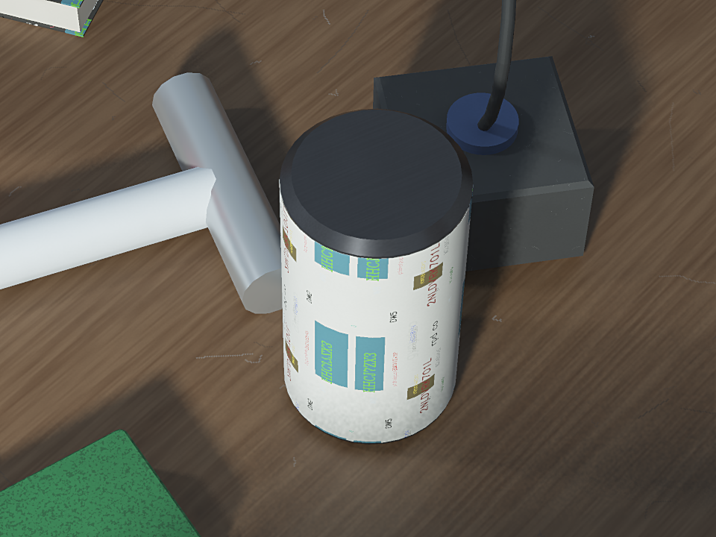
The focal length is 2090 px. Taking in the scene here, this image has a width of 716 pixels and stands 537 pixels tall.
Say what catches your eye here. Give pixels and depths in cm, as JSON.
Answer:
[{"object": "can", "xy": [373, 272], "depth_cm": 69.8}]

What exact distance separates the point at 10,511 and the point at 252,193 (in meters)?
0.17

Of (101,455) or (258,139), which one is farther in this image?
(258,139)

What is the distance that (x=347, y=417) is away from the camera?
2.523 ft

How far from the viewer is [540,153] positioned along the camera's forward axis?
0.81 meters

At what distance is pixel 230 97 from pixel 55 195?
8.9 cm

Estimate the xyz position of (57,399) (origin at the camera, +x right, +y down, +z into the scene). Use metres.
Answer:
(-0.115, 0.050, 0.797)

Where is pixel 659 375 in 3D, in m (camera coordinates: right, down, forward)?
(0.117, 0.041, 0.807)

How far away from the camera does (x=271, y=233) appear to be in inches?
32.11

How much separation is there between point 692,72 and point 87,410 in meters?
0.30

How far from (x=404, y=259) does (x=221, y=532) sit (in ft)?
0.45

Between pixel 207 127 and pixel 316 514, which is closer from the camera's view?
pixel 316 514

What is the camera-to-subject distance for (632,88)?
0.90 metres

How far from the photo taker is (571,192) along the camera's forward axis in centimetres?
80.7

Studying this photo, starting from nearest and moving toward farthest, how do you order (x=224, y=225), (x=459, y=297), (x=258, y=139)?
1. (x=459, y=297)
2. (x=224, y=225)
3. (x=258, y=139)

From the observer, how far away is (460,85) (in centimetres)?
83.5

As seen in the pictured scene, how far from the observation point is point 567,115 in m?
0.83

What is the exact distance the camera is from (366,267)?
69.6 cm
